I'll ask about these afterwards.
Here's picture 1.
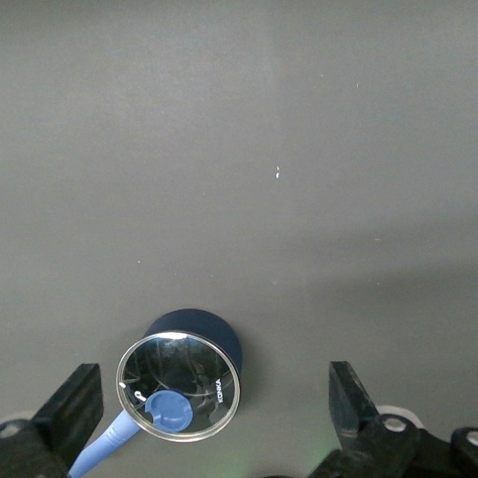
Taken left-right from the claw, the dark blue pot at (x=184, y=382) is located 68 mm left.
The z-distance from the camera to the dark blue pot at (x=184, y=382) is 529 mm.
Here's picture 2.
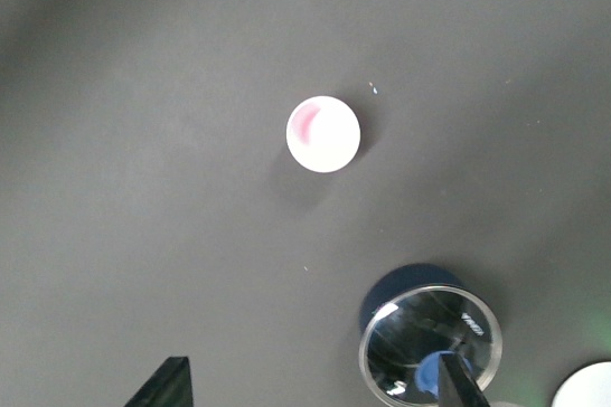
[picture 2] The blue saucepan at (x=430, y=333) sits 378 mm from the gripper's fingertips.
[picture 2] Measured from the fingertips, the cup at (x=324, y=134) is 365 mm away.
